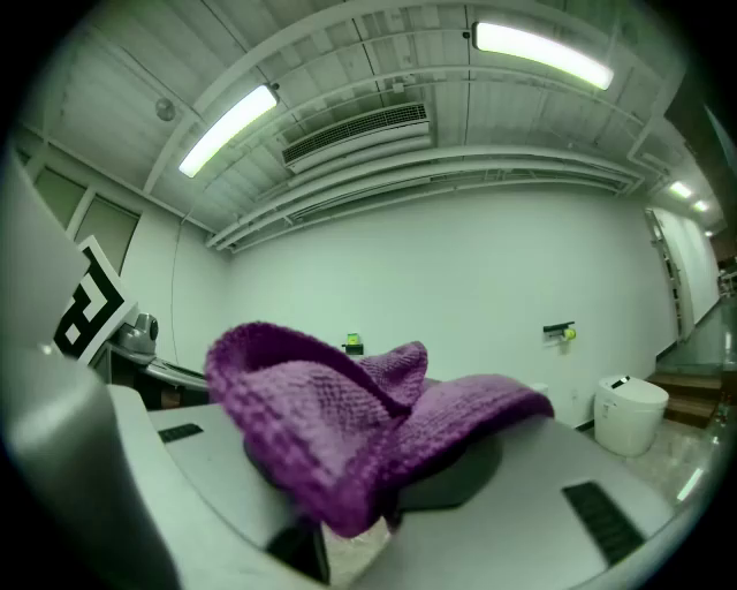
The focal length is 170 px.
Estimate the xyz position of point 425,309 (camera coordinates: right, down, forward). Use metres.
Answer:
(0.452, 0.114, 1.400)

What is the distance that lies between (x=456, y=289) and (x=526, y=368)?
88.8cm

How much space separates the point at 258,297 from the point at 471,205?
2.622 meters

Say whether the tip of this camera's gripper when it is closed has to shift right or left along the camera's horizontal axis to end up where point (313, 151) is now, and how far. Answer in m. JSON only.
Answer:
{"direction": "left", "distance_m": 0.460}

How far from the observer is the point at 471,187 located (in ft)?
4.470

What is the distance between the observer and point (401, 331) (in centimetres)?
142.4

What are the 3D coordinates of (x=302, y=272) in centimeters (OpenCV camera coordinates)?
(-76.1, -25.7, 183.7)

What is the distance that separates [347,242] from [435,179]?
1.123 m

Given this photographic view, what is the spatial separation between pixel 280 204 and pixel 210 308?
1801 mm

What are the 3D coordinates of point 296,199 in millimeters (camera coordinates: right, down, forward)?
(-793, -1021, 1630)

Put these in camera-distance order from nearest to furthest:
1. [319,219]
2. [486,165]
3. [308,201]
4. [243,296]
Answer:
1. [486,165]
2. [308,201]
3. [319,219]
4. [243,296]

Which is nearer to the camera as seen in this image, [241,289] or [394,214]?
[394,214]

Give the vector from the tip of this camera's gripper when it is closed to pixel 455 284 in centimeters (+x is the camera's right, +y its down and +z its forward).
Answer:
(71.1, -15.1, 125.6)

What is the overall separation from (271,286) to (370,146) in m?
1.823

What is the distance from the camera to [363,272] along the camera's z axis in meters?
1.623

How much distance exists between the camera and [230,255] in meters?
2.370

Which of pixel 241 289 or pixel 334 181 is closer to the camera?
pixel 334 181

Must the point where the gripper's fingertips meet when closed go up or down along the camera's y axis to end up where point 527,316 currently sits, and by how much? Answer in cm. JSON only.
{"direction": "down", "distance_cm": 11.6}

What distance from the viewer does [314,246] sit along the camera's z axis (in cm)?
185.5

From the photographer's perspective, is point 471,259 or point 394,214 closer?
point 471,259

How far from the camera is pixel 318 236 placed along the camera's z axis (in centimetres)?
186.9

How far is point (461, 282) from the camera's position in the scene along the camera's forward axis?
135.0cm

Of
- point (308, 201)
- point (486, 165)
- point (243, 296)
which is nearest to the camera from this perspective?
point (486, 165)

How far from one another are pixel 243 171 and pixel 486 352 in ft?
9.409

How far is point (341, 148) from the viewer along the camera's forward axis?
1.173m

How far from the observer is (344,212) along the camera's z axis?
171.1 centimetres

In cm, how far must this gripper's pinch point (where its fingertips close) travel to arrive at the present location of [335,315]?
155.9
